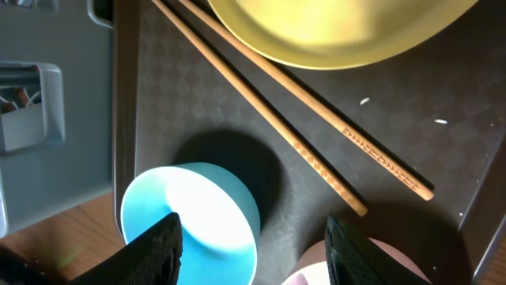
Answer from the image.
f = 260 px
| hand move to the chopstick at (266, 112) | right 1 cm / up 1 cm / forward 11 cm |
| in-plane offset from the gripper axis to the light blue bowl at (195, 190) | left 5 cm / down 7 cm |
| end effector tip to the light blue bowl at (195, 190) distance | 15 cm |
